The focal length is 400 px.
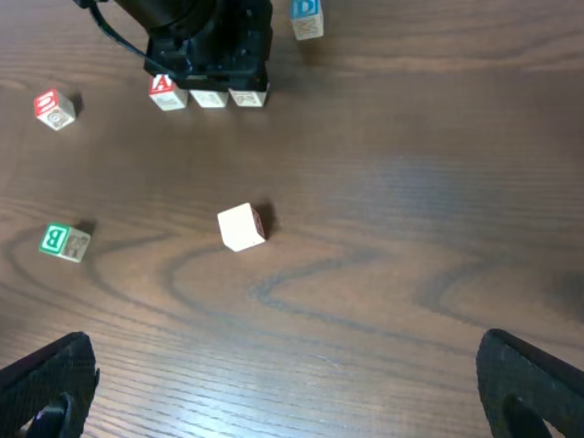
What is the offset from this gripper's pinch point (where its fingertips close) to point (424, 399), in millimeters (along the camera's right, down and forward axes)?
(99, 98, 196)

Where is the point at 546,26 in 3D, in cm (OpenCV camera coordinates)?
(23.3, -17.6, 36.4)

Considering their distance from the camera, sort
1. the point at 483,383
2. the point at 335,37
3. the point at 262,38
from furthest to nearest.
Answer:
the point at 335,37, the point at 262,38, the point at 483,383

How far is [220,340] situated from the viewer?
34.0cm

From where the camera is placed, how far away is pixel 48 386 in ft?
0.260

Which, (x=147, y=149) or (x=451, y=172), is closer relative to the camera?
(x=451, y=172)

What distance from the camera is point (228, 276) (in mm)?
358

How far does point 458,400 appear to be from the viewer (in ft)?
0.936

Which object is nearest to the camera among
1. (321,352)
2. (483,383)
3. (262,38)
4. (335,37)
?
(483,383)

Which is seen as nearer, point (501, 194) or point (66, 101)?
point (501, 194)

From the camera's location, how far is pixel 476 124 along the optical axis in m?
0.350

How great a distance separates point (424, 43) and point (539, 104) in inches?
4.76

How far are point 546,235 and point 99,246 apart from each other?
0.408m

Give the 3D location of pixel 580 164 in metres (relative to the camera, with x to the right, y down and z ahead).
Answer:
(0.230, -0.043, 0.318)

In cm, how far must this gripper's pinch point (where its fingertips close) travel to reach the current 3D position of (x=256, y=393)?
25.0

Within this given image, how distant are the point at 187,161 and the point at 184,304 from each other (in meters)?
0.149

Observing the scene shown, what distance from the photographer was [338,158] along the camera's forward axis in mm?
370

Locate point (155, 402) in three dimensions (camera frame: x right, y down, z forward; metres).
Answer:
(-0.119, 0.158, 0.337)

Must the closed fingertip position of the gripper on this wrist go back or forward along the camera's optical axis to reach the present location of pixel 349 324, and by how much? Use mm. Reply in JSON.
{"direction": "forward", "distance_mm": 225}

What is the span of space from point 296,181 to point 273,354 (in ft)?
0.510

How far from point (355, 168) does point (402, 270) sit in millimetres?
101

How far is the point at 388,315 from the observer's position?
0.315m

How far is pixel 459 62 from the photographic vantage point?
37.4cm

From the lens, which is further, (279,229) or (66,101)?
(66,101)

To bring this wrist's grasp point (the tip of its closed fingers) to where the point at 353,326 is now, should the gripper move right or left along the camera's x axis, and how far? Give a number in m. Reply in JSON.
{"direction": "right", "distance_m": 0.052}

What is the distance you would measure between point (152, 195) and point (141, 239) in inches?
1.88

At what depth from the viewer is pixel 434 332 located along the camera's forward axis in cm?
30.3
